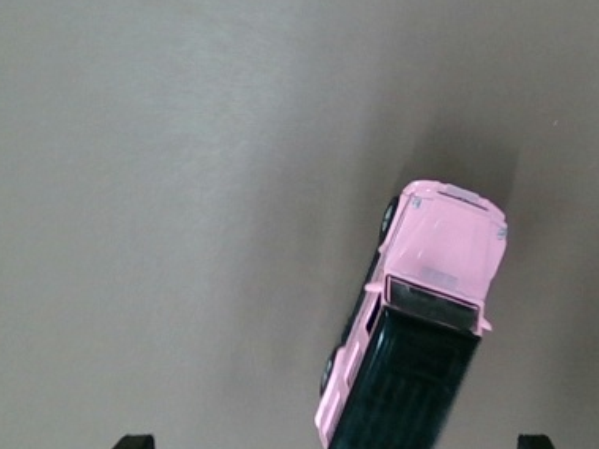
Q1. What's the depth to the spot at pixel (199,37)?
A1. Close to 265 mm.

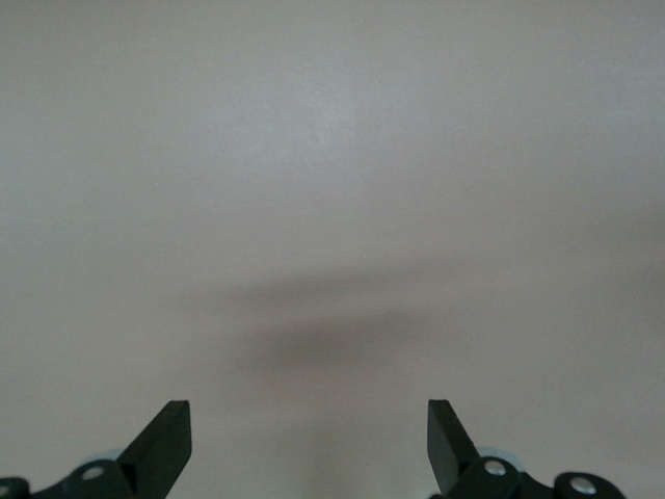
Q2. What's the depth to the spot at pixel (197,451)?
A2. Close to 594 mm.

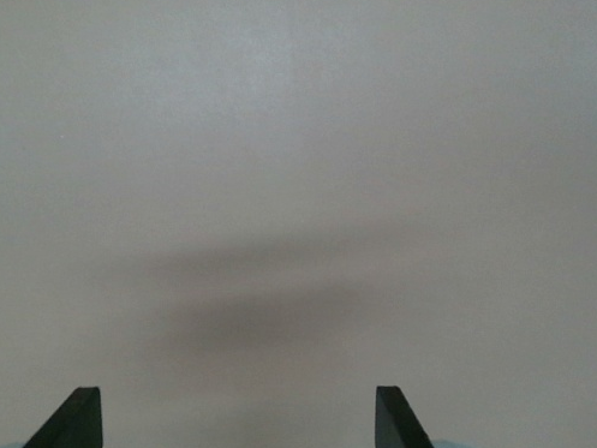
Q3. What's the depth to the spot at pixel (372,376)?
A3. Close to 593 mm.

